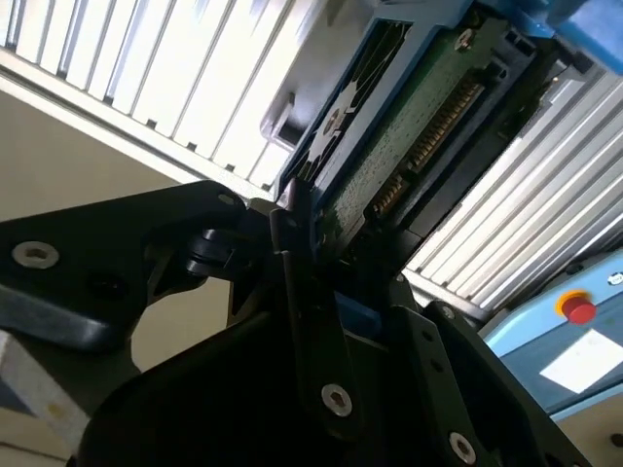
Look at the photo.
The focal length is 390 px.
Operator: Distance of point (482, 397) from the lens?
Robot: 9.6 centimetres from the camera.
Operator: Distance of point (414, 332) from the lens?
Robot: 9.4 centimetres from the camera.
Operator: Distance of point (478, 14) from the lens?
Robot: 9.9 centimetres from the camera.
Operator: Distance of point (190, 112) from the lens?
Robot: 35.3 centimetres from the camera.
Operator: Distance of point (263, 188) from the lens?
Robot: 39.2 centimetres from the camera.
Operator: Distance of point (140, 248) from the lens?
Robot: 8.2 centimetres from the camera.
